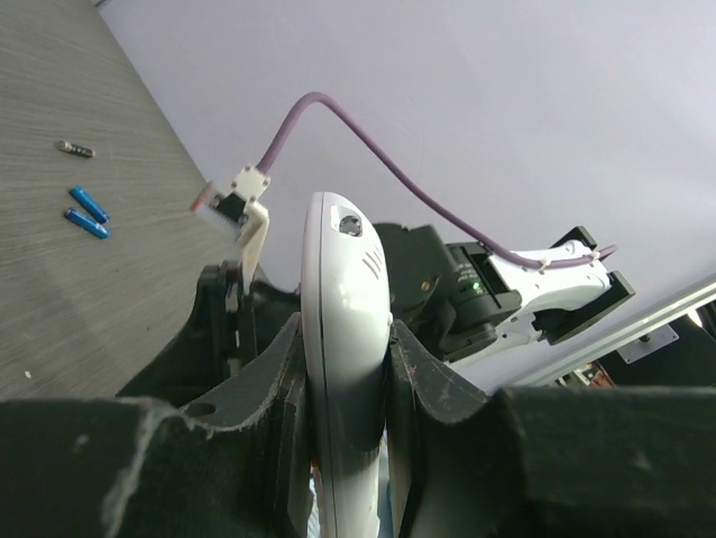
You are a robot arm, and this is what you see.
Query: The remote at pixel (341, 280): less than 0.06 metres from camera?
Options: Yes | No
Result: No
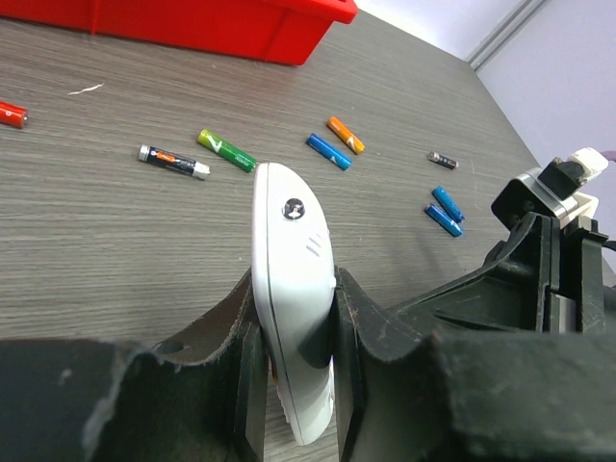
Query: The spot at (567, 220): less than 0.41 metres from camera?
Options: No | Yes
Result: Yes
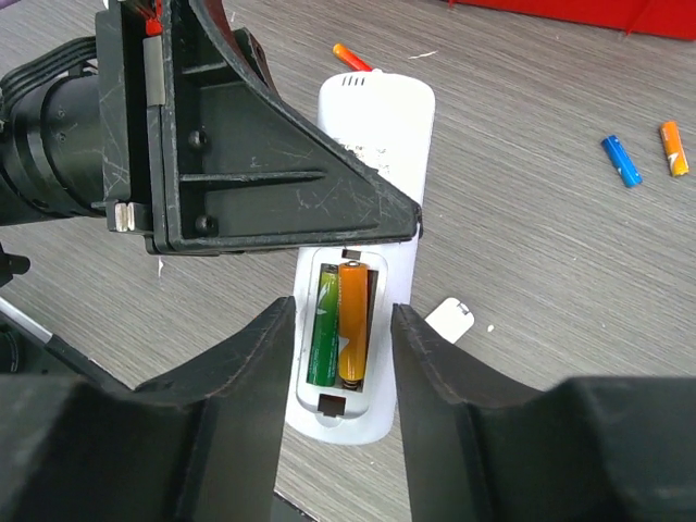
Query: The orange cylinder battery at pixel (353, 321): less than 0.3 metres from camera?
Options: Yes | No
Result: Yes
